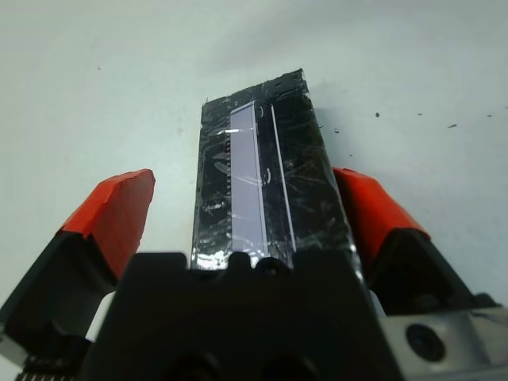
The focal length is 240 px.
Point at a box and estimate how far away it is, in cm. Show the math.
Position in the image: (266, 186)
Edge pixels: (195, 197), (328, 158)
Apparent size = sqrt((328 - 195)^2 + (197 - 158)^2) = 139 px
True size: about 5.5 cm
Distance from the camera = focal length * true size / apparent size = 240 * 5.5 / 139 = 9.5 cm
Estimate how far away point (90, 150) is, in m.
0.18
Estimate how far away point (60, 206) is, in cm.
17.4
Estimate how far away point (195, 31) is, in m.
0.17
